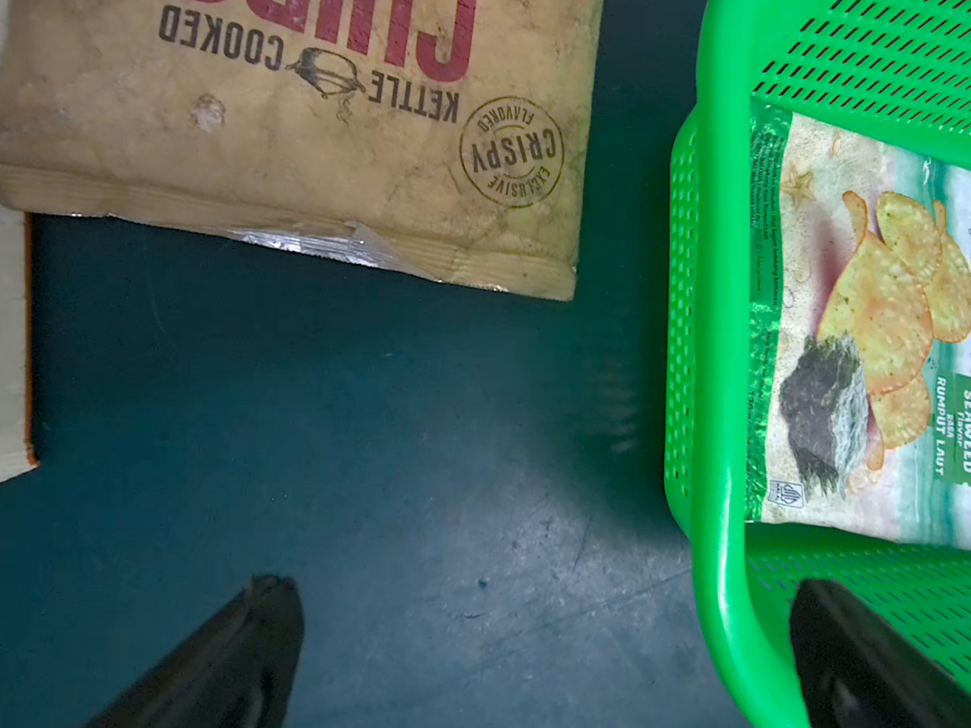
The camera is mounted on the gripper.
Q: How far should I advance the hand so its fingertips are level with the green basket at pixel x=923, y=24, in meters?
A: approx. 0.167 meters
Q: How far should I advance the hand so its fingertips are level with the tan CHIPS bag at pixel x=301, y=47, in meters?
A: approx. 0.157 meters
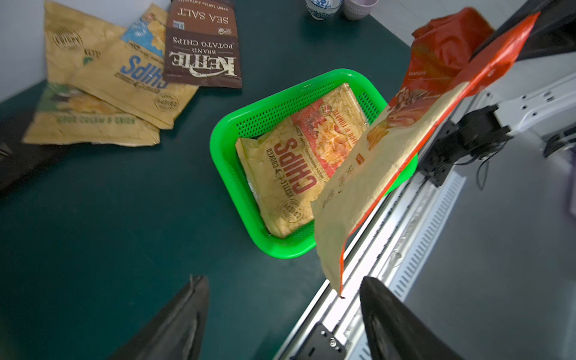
Q: How far should I advance the hand so its fingertips are level with the green basket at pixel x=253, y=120, in meters?
A: approx. 0.335 meters
Q: How far should I advance the hand so its fingertips are level with the tan red-printed CHIPS bag at pixel x=291, y=161, in meters?
A: approx. 0.315 meters
